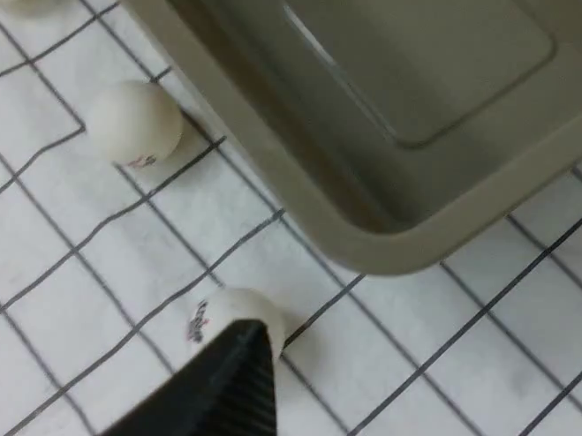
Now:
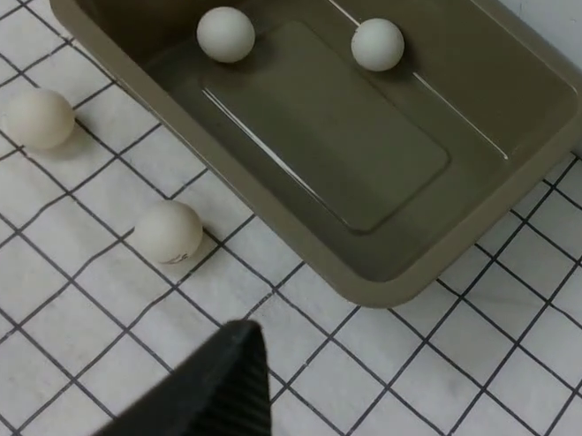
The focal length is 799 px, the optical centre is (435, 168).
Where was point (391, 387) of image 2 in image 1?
[426, 370]
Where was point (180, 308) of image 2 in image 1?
[148, 227]
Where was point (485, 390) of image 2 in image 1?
[568, 394]
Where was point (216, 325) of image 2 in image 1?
[194, 258]
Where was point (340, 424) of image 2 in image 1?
[345, 414]
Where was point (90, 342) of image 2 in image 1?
[28, 262]
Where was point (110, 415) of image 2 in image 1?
[37, 366]
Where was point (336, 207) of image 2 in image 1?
[382, 106]
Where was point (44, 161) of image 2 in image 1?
[6, 18]
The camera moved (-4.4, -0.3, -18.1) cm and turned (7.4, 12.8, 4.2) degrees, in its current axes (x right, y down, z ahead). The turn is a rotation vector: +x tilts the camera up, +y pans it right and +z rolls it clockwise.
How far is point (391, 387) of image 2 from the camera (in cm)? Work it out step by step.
Same point in image 1: (426, 370)
Lens distortion: small
Without the rotation = (426, 370) rotated by (-7.4, -12.8, -4.2) degrees = (260, 499)
Shift in x = 260 - 391 = -131 px
Pixels from centre = 260 - 435 = -175 px
Depth = (focal length * move right - pixels from centre * move ahead) / shift = (799 * (-4.4) - (-175) * (-18.1)) / (-131) = (-3515.6 - 3167.5) / (-131) = -6683.1 / (-131) = 51.0 cm
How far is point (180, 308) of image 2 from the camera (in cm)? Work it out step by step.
Same point in image 1: (148, 227)
Lens distortion: small
Without the rotation = (148, 227) rotated by (-7.4, -12.8, -4.2) degrees = (-74, 377)
Shift in x = -74 - 180 = -254 px
Pixels from centre = -74 - 435 = -509 px
Depth = (focal length * move right - pixels from centre * move ahead) / shift = (799 * (-4.4) - (-509) * (-18.1)) / (-254) = (-3515.6 - 9212.9) / (-254) = -12728.5 / (-254) = 50.1 cm
